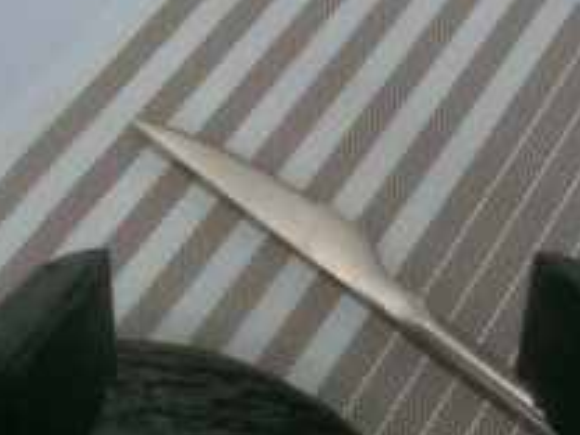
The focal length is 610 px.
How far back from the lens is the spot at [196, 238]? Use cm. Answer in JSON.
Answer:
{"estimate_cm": 21.9}
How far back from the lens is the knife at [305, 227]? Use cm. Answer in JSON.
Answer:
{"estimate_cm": 22.3}
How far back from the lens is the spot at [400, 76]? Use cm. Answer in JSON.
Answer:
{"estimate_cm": 24.9}
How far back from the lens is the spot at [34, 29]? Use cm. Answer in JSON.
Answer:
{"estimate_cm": 24.0}
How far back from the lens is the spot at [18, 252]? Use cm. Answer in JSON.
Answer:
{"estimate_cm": 21.1}
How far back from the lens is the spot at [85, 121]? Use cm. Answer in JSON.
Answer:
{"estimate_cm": 22.9}
